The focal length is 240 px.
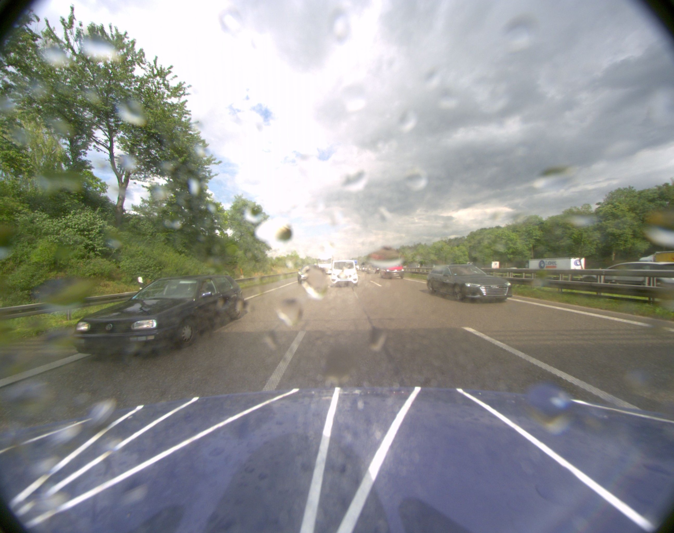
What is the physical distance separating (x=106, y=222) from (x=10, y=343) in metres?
12.8

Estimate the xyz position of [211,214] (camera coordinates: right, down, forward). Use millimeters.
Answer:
(-13302, -5765, 24899)

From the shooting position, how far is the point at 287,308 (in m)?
9.75

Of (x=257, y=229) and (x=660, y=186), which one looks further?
(x=660, y=186)

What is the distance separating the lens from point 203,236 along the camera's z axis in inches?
1075

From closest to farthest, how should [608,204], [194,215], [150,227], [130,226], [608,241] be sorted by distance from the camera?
[130,226] → [150,227] → [194,215] → [608,241] → [608,204]

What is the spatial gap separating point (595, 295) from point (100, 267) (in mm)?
20914

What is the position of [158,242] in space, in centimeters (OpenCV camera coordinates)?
(-1458, -215, 1916)

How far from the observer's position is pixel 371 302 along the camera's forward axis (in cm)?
1044

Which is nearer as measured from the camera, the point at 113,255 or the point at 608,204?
the point at 113,255

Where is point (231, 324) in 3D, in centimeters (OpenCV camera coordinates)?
(-313, 161, 693)

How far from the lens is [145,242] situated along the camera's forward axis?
1739 cm

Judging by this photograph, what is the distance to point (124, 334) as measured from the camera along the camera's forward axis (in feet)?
12.8

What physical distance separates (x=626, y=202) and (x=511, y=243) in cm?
2914

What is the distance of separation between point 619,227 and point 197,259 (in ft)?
248

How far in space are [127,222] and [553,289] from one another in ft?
84.8

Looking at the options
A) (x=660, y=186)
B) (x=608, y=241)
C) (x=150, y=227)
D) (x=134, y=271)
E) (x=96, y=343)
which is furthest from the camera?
(x=660, y=186)

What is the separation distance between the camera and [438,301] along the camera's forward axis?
1019 centimetres

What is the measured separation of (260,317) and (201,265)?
680 inches

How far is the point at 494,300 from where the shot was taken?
923 centimetres

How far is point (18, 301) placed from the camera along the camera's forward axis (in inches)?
322

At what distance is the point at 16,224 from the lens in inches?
420
